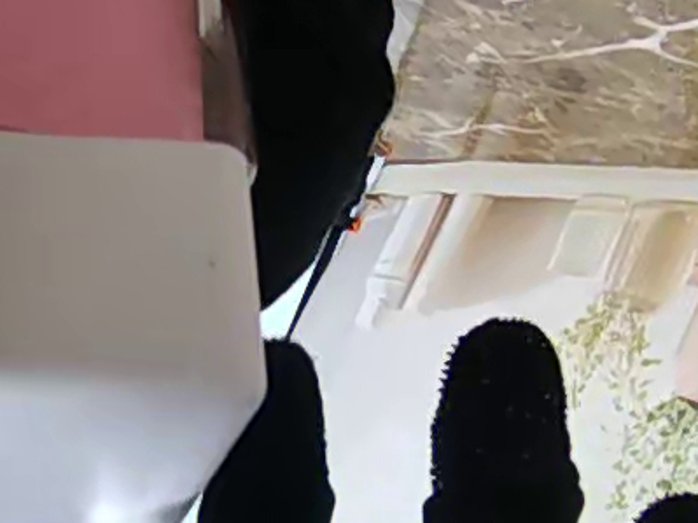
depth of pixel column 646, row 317 813 millimetres
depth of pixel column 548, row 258 926 millimetres
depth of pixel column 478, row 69 670 millimetres
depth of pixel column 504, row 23 584 millimetres
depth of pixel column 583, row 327 859 millimetres
